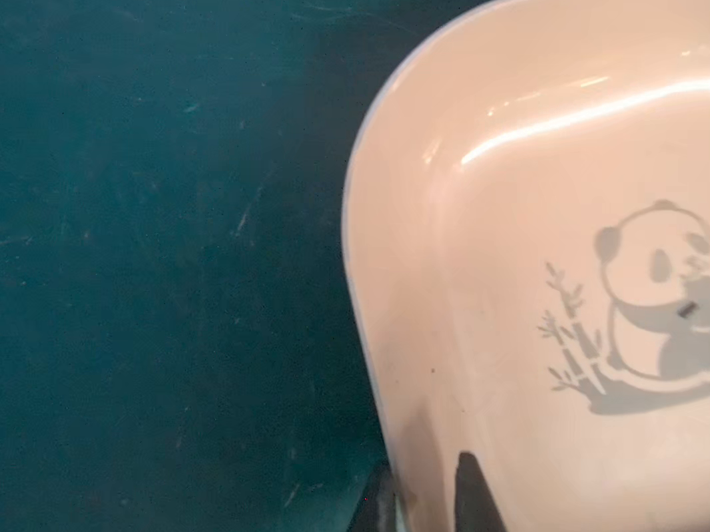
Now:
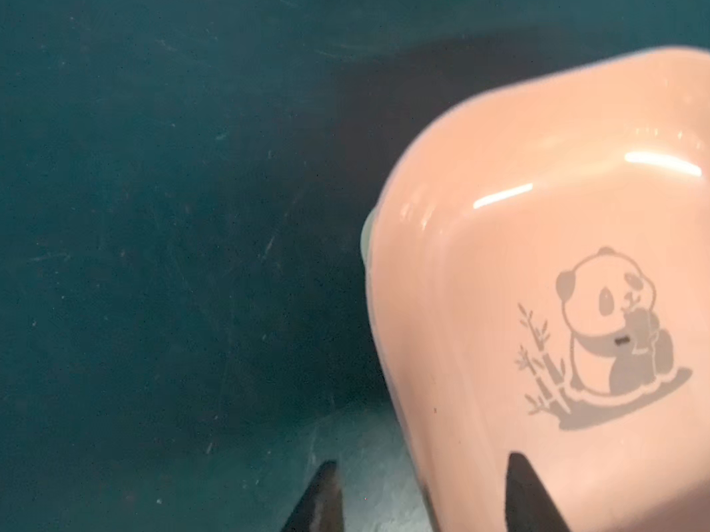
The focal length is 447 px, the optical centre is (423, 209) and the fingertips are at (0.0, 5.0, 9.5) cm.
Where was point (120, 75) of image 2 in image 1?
[84, 50]
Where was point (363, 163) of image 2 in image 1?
[343, 131]
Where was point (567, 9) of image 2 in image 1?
out of view
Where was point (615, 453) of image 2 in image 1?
[662, 448]
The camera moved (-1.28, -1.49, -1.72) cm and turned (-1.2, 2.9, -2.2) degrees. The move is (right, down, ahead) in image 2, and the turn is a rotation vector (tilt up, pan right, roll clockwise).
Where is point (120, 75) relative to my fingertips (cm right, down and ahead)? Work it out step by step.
In image 1: (84, 50)
Lens distortion: small
With the camera's turn undone = (84, 50) rotated by (1.2, -2.9, 2.2) degrees = (51, 19)
Disparity in x = 51 − 120 = -69 px
Pixels from centre = 51 − 423 = -372 px
Depth = (focal length × move right − pixels from centre × move ahead) ÷ disparity = (447 × (-1.28) − (-372) × (-1.72)) ÷ (-69) = (-572.16 − 639.84) ÷ (-69) = -1212 ÷ (-69) = 17.6 cm
Right of the camera ≈ -12.0 cm
Down from the camera ≈ -4.9 cm
From the fingertips = (right, down, depth) − fingertips = (-12.0, -4.9, 17.6) − (0.0, 5.0, 9.5) = (-12.0, -9.9, 8.1) cm
Would closing now pinch that exact spot? no
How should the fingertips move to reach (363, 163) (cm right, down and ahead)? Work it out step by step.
In image 1: (343, 131)
Lens distortion: small
With the camera's turn undone = (343, 131) rotated by (1.2, -2.9, 2.2) degrees = (322, 117)
Disparity in y = 117 − 163 = -46 px
Pixels from centre = 117 − 209 = -92 px
Depth = (focal length × move down − pixels from centre × move ahead) ÷ disparity = (447 × (-1.49) − (-92) × (-1.72)) ÷ (-46) = (-666.03 − 158.24) ÷ (-46) = -824.27 ÷ (-46) = 17.9 cm
Right of the camera = (x − centre x) × depth ÷ focal length = (363 − 423) × 17.9 ÷ 447 = -2.4 cm
Down from the camera = (y − centre y) × depth ÷ focal length = (163 − 209) × 17.9 ÷ 447 = -1.8 cm
From the fingertips = (right, down, depth) − fingertips = (-2.4, -1.8, 17.9) − (0.0, 5.0, 9.5) = (-2.4, -6.8, 8.4) cm
Would closing now pinch that exact spot? no
